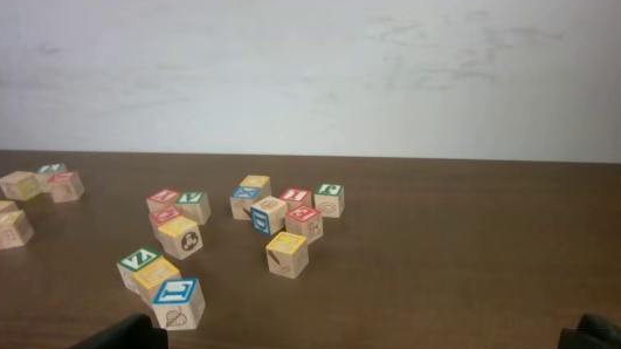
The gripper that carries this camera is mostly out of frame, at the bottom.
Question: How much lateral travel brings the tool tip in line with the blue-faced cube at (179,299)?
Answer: That's 13.3 cm left.

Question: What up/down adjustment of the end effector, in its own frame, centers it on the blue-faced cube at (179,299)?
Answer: You'd move 13.0 cm down.

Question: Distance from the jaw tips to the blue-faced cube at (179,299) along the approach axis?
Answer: Around 17.3 cm to go.

